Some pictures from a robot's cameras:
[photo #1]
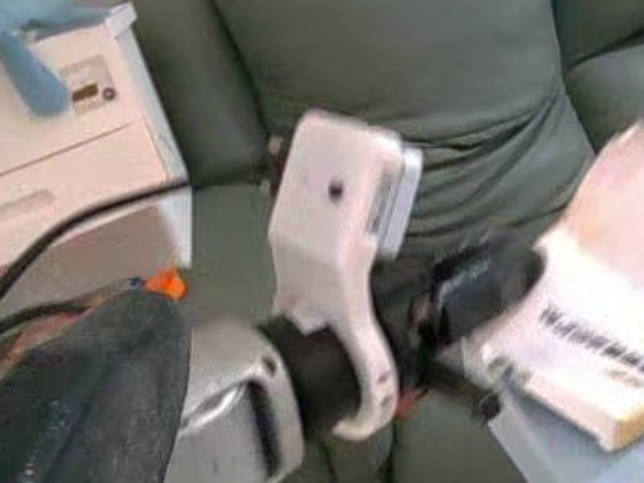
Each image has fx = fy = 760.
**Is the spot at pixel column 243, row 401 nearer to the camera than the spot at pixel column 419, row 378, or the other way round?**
spot at pixel column 243, row 401

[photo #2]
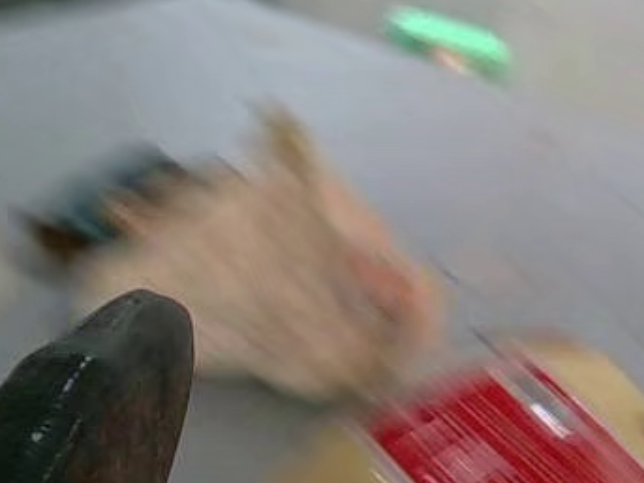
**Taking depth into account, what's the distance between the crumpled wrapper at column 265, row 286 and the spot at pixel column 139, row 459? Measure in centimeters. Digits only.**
17.3

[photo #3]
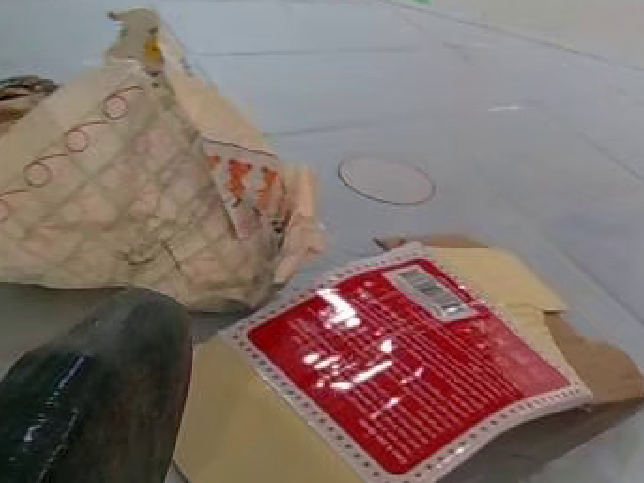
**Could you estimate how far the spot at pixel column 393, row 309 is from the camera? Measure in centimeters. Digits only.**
24.6

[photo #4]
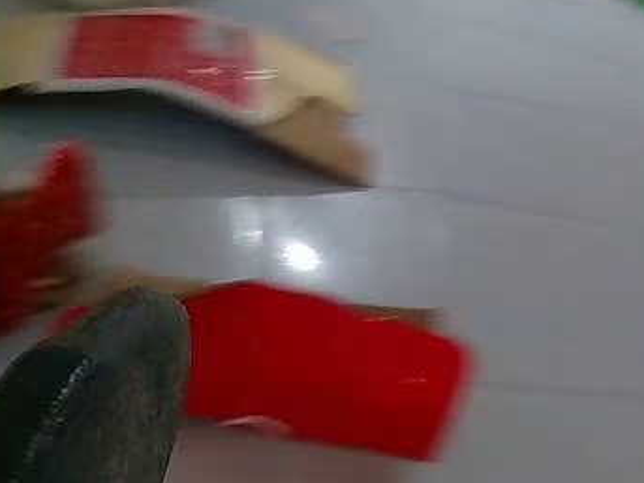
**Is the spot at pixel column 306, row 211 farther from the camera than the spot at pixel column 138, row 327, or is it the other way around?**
spot at pixel column 306, row 211

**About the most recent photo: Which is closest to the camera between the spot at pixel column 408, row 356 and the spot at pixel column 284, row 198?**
spot at pixel column 408, row 356

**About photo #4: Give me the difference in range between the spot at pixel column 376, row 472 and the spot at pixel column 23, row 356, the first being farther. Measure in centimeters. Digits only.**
13.3

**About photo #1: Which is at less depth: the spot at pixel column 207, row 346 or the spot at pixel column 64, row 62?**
spot at pixel column 207, row 346

